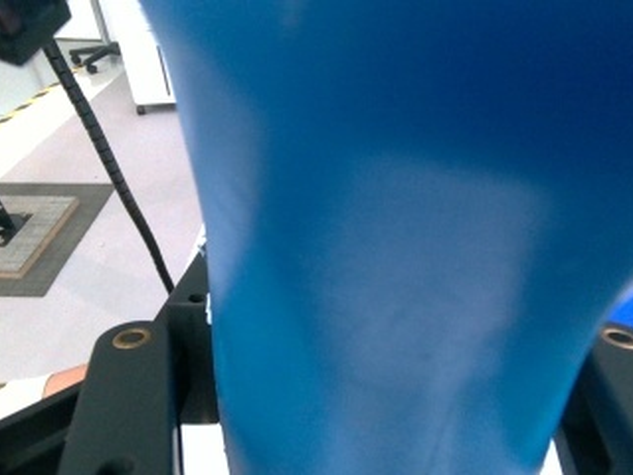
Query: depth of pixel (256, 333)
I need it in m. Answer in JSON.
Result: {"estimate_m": 0.061}
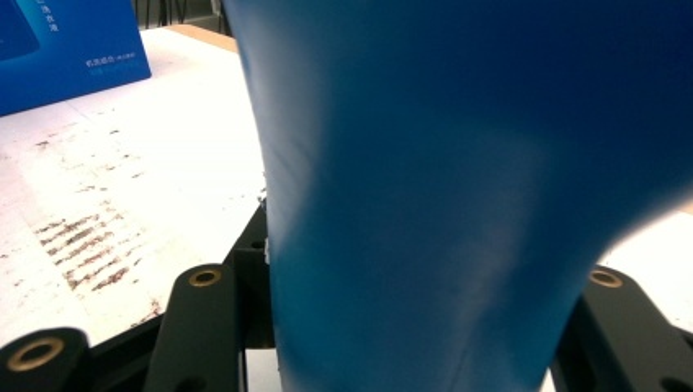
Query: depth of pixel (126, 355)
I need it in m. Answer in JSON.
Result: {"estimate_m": 0.066}
